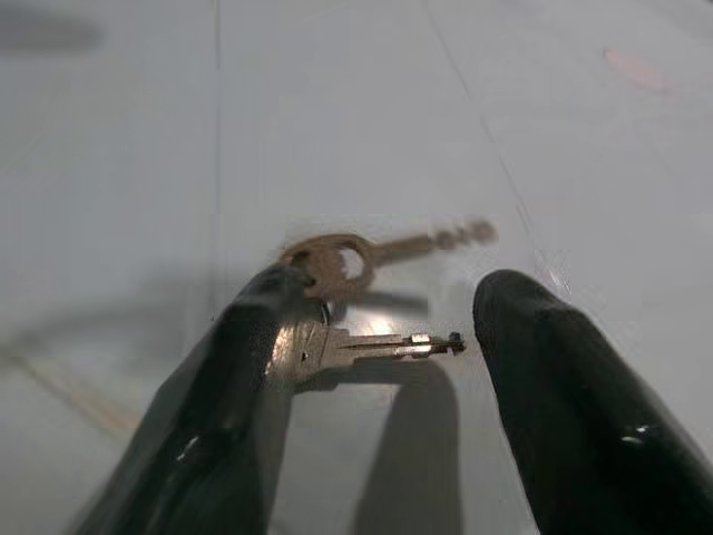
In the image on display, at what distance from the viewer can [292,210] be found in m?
0.136

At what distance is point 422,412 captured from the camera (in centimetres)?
10.9

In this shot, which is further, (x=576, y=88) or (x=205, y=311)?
(x=576, y=88)

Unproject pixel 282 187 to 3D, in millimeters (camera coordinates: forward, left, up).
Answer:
(141, 23, 24)

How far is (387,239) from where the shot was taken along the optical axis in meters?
0.136

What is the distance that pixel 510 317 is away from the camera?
0.276 ft

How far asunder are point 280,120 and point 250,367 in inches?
4.55

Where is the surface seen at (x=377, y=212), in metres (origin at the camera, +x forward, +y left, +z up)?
(0.142, -0.007, 0.016)

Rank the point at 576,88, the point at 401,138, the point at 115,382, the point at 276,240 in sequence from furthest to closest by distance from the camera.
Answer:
the point at 576,88, the point at 401,138, the point at 276,240, the point at 115,382

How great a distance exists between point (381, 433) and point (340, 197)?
0.072 m

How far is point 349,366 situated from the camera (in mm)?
107

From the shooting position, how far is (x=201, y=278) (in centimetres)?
11.7

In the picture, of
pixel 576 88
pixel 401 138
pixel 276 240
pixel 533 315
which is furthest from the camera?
pixel 576 88

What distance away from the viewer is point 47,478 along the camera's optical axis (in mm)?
85

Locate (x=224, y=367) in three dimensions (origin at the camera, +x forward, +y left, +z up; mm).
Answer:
(64, 19, -15)

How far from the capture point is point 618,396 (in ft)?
0.199

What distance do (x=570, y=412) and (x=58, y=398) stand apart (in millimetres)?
96

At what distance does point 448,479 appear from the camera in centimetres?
10.0

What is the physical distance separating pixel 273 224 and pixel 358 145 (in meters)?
0.050

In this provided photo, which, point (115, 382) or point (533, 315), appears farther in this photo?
point (115, 382)

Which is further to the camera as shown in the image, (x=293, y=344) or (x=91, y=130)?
(x=91, y=130)

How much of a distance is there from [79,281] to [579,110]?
8.75 inches

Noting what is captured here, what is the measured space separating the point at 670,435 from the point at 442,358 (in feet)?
0.223
